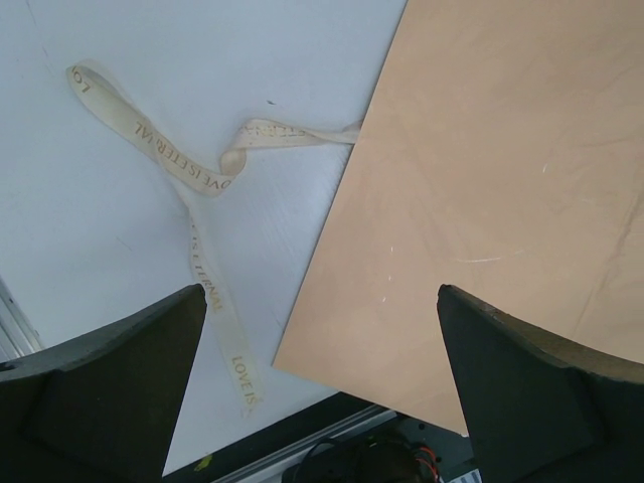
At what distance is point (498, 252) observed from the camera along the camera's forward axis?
0.370 metres

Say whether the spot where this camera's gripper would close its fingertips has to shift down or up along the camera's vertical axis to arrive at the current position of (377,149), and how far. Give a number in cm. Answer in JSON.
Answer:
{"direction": "up", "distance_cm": 10.2}

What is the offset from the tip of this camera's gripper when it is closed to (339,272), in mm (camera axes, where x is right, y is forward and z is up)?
(14, 215, -7)

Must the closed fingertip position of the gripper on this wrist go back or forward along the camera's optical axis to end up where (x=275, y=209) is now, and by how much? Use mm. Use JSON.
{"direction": "forward", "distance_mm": 205}

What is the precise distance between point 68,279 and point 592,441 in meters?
0.398

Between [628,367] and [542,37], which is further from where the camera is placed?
[542,37]

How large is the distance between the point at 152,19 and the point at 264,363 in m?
0.318

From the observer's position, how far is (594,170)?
1.176 ft

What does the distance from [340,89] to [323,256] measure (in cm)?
14.8

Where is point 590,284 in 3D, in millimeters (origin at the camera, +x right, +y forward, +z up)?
(256, 376, -38)

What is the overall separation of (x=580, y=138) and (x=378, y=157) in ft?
0.612

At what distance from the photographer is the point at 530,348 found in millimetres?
84

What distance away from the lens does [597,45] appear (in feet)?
1.122

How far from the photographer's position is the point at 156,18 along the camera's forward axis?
32.3cm

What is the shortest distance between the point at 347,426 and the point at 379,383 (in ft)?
0.187

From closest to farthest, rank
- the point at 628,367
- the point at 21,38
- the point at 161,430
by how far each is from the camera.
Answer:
the point at 628,367 → the point at 161,430 → the point at 21,38

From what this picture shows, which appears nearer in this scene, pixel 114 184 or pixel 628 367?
pixel 628 367

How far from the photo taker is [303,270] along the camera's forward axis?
1.193 ft

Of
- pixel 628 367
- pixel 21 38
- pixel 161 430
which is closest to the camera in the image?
pixel 628 367

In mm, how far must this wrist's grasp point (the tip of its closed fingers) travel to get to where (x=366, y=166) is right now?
223

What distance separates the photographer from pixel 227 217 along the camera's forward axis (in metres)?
0.352

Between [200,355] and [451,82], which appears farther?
[200,355]

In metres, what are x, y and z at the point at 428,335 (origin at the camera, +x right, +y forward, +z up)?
(0.098, 0.377, -0.086)

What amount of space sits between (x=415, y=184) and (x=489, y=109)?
9.4 centimetres

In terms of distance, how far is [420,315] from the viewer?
375 mm

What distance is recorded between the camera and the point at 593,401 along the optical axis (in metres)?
0.062

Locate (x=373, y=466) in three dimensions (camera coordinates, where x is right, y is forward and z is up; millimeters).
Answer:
(43, 352, -200)
